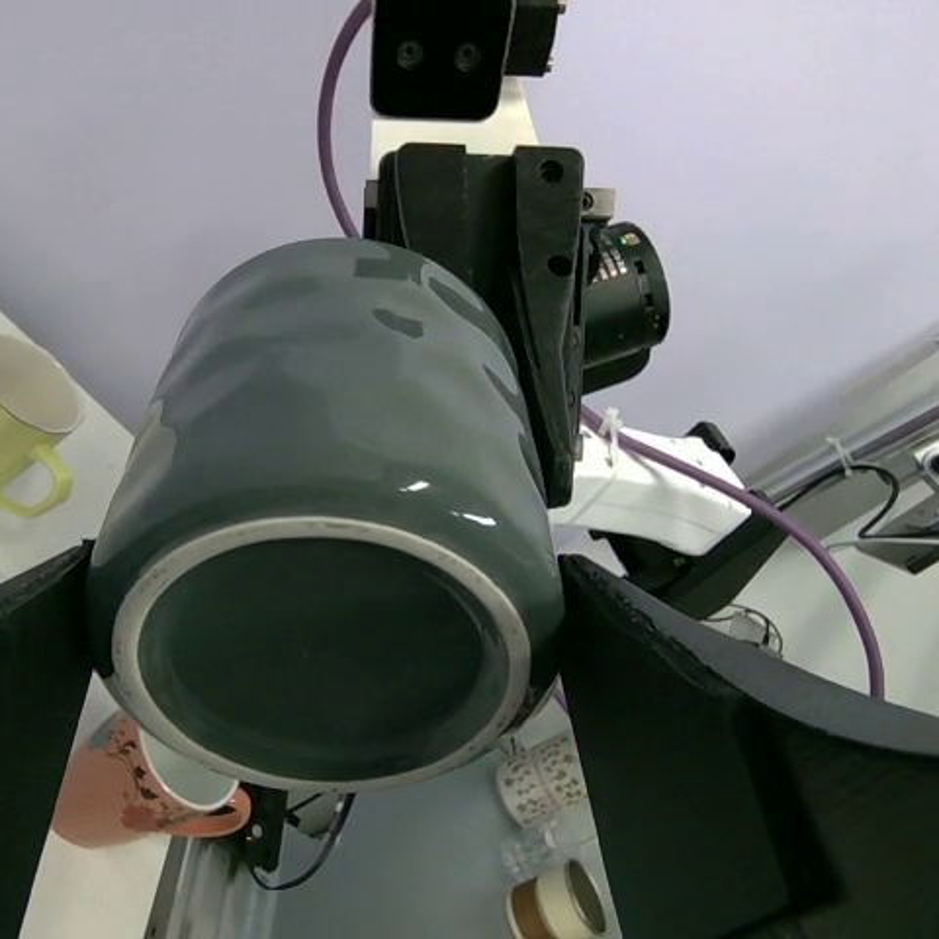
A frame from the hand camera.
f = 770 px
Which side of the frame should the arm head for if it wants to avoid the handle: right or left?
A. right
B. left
A
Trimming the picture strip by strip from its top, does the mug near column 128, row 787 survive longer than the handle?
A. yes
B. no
A
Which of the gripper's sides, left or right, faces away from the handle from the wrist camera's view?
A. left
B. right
B
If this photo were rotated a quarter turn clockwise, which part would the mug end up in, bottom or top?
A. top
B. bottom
A
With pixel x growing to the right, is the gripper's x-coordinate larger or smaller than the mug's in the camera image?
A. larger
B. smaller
A
